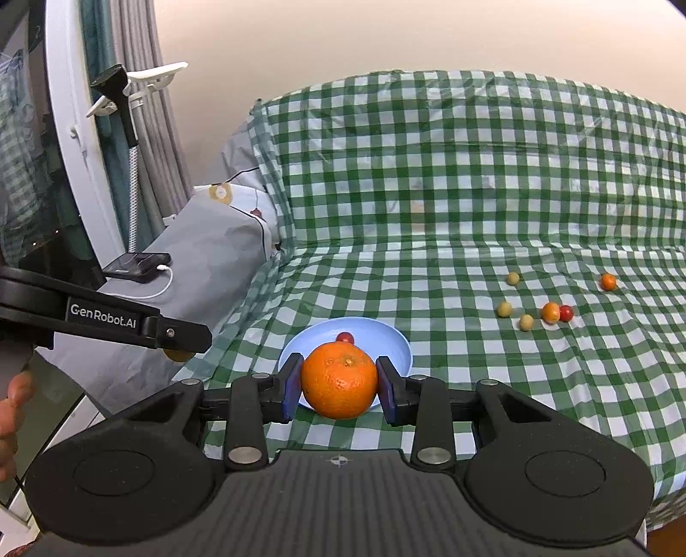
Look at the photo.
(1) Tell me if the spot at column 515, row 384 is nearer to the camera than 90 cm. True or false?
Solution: true
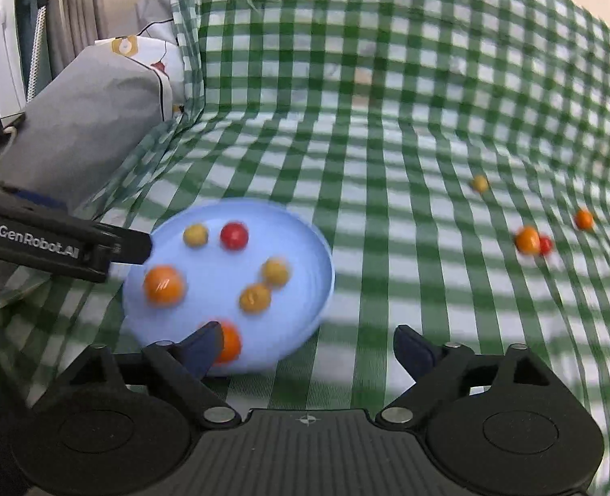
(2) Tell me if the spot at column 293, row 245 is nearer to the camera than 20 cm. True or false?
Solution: false
